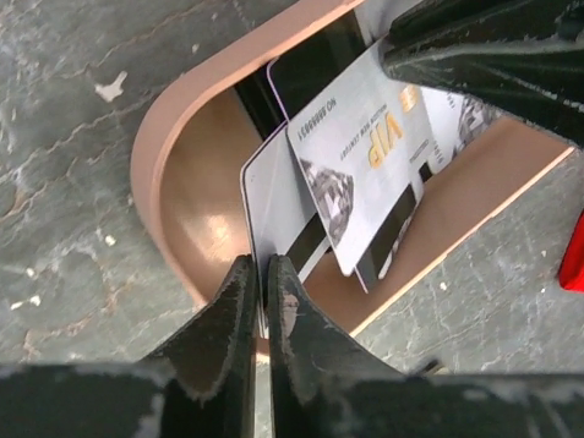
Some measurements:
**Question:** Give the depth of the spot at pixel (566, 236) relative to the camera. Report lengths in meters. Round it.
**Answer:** 0.30 m

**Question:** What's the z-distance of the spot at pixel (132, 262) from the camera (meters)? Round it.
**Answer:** 0.19 m

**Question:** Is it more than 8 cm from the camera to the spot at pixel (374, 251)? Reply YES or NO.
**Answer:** YES

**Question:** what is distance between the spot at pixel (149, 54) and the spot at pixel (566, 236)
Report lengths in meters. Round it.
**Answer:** 0.25 m

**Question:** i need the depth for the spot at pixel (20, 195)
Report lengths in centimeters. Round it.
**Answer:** 16 cm

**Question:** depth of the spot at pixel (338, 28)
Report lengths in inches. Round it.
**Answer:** 7 in

